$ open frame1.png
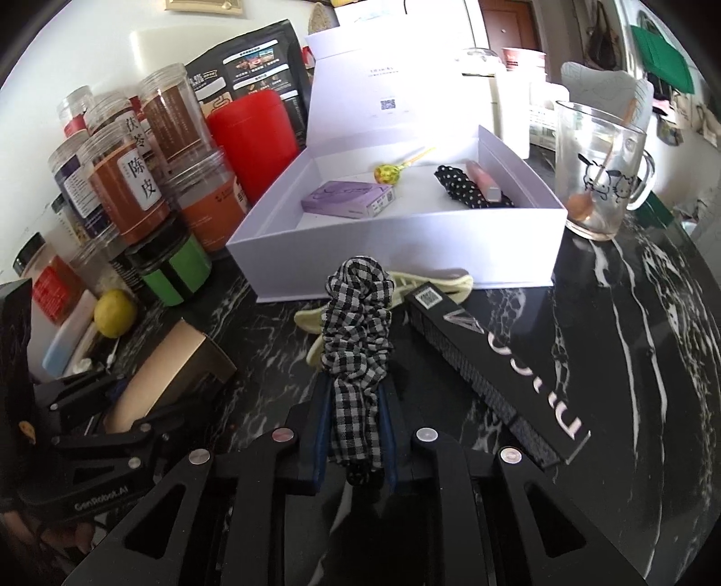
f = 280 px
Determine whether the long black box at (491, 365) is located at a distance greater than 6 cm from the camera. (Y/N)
Y
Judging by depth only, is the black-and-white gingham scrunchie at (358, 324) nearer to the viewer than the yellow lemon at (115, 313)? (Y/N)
Y
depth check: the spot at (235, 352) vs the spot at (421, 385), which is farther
spot at (235, 352)
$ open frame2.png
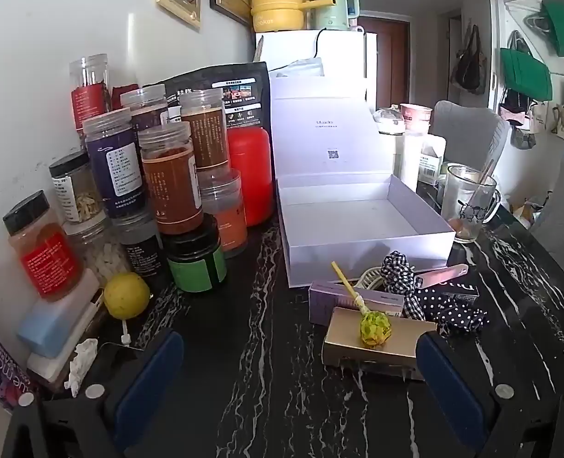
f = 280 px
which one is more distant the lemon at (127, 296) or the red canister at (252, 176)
red canister
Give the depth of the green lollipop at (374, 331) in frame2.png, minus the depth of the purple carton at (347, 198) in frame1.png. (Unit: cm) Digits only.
-5.7
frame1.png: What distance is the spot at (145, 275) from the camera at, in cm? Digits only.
21.3
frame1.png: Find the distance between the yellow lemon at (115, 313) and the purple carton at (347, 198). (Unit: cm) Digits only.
28.0
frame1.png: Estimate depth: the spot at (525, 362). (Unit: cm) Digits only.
13.0
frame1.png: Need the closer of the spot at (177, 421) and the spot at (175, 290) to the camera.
spot at (177, 421)
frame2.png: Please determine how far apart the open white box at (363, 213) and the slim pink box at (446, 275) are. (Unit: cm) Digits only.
21.9
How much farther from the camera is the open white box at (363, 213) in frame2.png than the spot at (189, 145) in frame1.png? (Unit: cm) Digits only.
27.8
